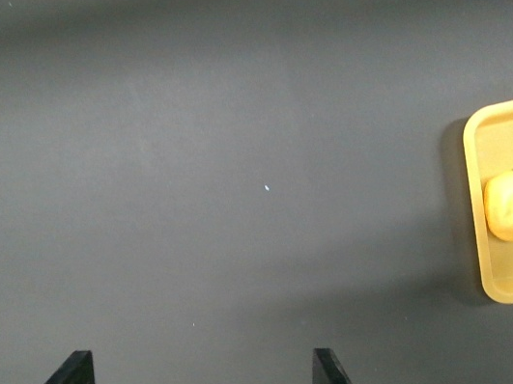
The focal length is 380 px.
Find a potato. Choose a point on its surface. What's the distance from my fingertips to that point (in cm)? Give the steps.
Where the fingertips would meet: pixel (204, 374), depth ≈ 16.4 cm
Potato: pixel (510, 202), depth ≈ 46.1 cm
Ahead = object depth - fingertip depth = 46.1 - 16.4 = 29.7 cm
Right of the fingertips ≈ 36.2 cm
Down from the fingertips ≈ -10.1 cm
Distance = √(ahead² + right² + down²) = √(29.7² + 36.2² + (-10.1)²) = 47.9 cm
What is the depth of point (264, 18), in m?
0.486
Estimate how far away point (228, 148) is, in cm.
51.0
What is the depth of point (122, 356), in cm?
55.9
